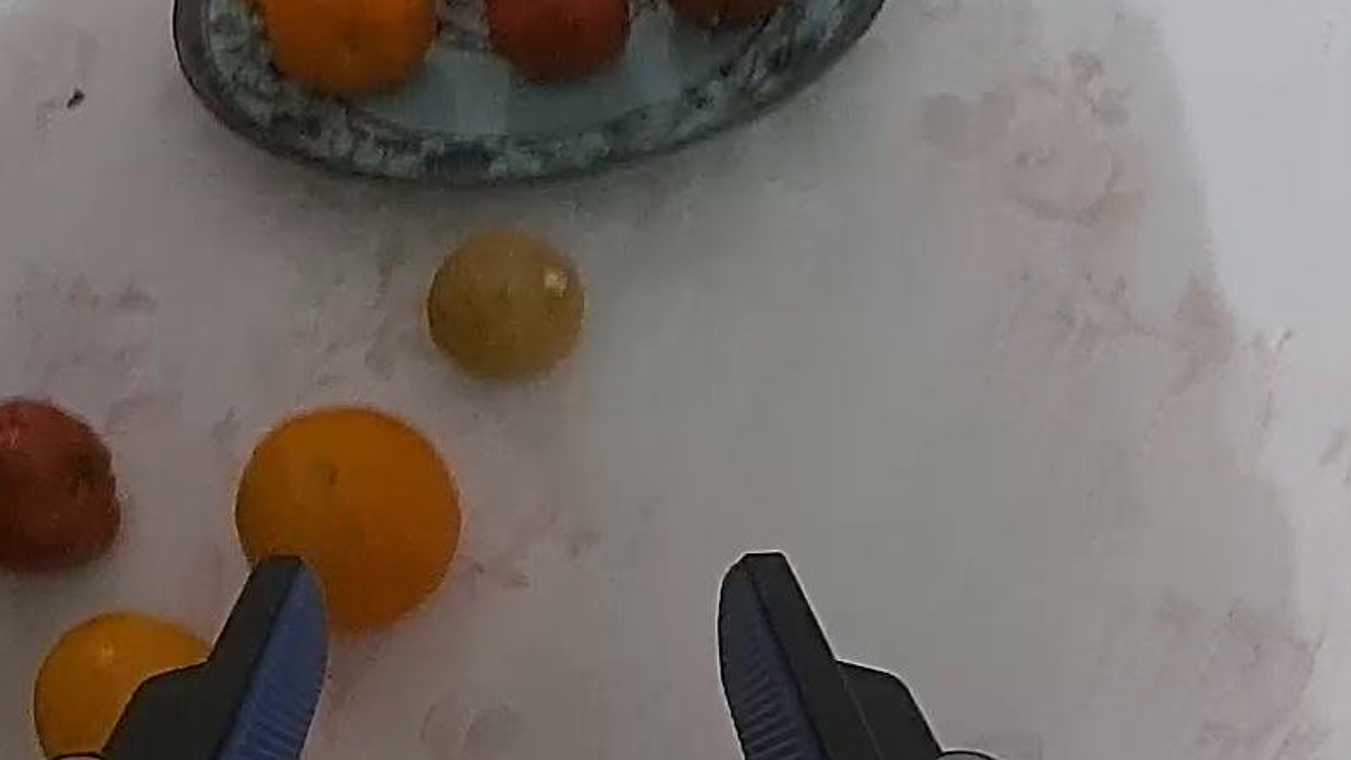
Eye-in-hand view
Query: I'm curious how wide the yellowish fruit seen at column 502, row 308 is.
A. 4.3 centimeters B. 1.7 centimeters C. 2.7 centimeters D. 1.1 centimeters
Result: C
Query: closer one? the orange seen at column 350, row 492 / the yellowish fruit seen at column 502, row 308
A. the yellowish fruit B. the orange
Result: B
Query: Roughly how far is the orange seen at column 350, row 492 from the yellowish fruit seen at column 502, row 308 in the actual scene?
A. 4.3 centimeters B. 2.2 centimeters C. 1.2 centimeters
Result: A
